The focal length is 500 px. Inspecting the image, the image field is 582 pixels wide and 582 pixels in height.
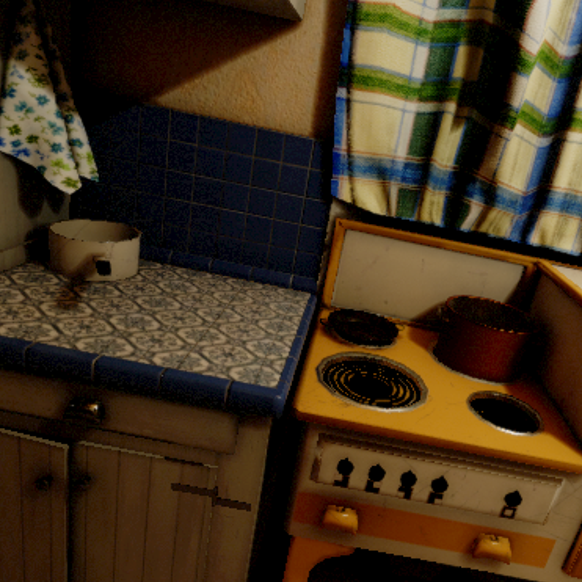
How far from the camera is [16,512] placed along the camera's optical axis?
1.16 m

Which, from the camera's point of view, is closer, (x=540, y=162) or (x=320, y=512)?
(x=320, y=512)

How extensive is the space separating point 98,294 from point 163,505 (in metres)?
0.53

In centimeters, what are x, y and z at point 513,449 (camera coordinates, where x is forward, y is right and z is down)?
(96, 45, 32)

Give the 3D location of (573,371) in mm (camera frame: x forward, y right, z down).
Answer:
(1103, 666, 189)

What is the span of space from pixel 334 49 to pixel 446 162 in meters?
0.43

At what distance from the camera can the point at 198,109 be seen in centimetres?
150

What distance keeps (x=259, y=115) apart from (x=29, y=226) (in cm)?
69

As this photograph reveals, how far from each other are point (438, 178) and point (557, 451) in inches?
31.6

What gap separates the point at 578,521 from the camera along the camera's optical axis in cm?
101

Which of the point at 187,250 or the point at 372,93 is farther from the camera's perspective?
the point at 187,250

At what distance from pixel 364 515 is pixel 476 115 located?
1032mm

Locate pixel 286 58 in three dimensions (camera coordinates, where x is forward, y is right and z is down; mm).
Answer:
(1414, -3, -637)

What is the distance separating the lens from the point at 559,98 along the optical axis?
1.29 metres

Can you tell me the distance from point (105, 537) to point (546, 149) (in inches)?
57.8

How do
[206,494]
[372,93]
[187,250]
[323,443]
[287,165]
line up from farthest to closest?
1. [187,250]
2. [287,165]
3. [372,93]
4. [206,494]
5. [323,443]

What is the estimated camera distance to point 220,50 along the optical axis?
1.44 m

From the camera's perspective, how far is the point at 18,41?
1240mm

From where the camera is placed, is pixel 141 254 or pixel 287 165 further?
pixel 141 254

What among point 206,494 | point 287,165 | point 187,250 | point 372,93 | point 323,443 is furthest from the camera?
point 187,250

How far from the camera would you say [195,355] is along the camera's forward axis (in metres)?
1.08

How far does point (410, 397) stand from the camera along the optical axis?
1128 millimetres

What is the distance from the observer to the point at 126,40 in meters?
1.47
